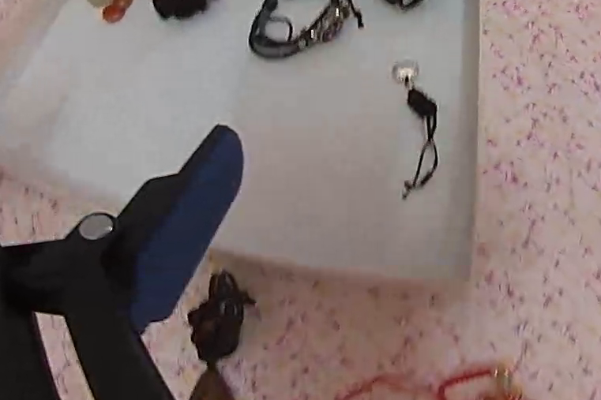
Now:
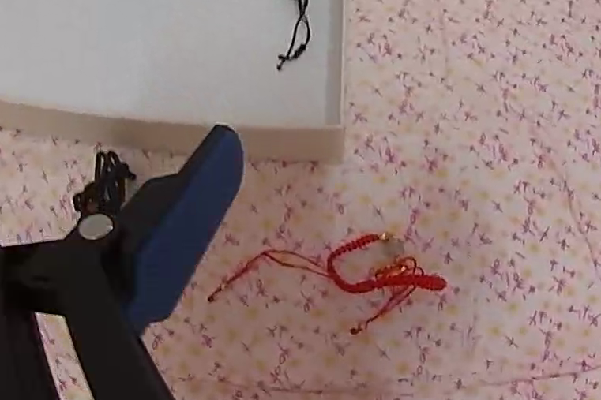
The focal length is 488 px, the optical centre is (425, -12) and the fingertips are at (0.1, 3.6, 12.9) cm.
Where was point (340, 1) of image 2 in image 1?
[469, 124]
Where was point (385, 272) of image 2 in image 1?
out of view
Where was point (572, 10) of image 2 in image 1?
out of view
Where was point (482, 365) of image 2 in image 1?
out of view
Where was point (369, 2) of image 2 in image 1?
[497, 123]
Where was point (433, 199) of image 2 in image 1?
[545, 333]
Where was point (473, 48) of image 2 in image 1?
[597, 178]
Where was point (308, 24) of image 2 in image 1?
[435, 149]
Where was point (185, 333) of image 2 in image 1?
out of view
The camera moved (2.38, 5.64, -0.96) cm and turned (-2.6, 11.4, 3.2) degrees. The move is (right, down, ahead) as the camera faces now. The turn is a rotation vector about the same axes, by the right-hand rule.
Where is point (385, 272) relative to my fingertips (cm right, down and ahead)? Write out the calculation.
In image 1: out of view, so can't triangulate
Estimated depth: about 17.8 cm
Right of the camera: about -1.7 cm
Down from the camera: about 11.9 cm
Offset = (right, down, depth) - fingertips = (-1.7, 11.9, 17.8) - (0.1, 3.6, 12.9) = (-1.8, 8.3, 4.9) cm
Would closing now pinch that exact spot? no
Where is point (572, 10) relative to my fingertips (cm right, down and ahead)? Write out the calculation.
In image 1: out of view, so can't triangulate
Estimated depth: about 30.8 cm
Right of the camera: about 9.6 cm
Down from the camera: about 1.5 cm
Offset = (right, down, depth) - fingertips = (9.6, 1.5, 30.8) - (0.1, 3.6, 12.9) = (9.5, -2.1, 17.9) cm
Would closing now pinch that exact spot? no
